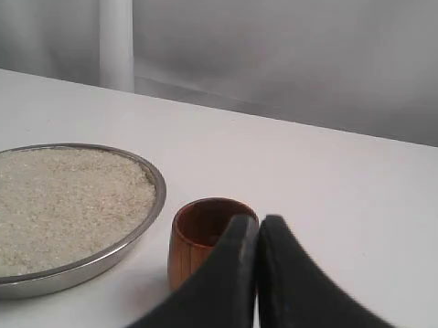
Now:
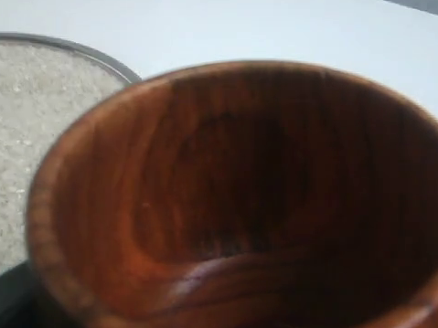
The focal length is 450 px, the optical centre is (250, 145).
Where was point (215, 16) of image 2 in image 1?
[174, 134]
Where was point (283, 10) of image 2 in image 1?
[215, 128]
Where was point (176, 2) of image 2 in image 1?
[148, 129]
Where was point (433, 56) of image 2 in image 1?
[304, 143]
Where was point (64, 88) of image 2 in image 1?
[101, 166]
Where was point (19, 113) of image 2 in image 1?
[81, 178]
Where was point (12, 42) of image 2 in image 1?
[65, 149]
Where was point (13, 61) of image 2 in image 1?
[69, 157]
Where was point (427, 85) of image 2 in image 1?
[300, 157]
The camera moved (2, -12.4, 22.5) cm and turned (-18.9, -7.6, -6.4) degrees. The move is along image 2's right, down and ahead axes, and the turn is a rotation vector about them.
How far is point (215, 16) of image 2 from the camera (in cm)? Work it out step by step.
Same point in image 1: (174, 134)
Lens distortion: small
With the camera's turn undone = (174, 134) rotated by (18.9, 7.6, 6.4) degrees = (242, -26)
Shift in y = -26 - 16 = -42 px
Pixels from centre = -26 - 145 = -171 px
Depth = (focal length * move down - pixels from centre * move ahead) / shift = (450 * (-12.4) - (-171) * 22.5) / (-42) = (-5580 - (-3847.5)) / (-42) = -1732.5 / (-42) = 41.2 cm
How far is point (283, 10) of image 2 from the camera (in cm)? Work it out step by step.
Same point in image 1: (215, 128)
Lens distortion: small
With the camera's turn undone = (215, 128) rotated by (18.9, 7.6, 6.4) degrees = (286, -29)
Shift in y = -29 - 10 = -39 px
Pixels from centre = -29 - 145 = -174 px
Depth = (focal length * move down - pixels from centre * move ahead) / shift = (450 * (-12.4) - (-174) * 22.5) / (-39) = (-5580 - (-3915)) / (-39) = -1665 / (-39) = 42.7 cm
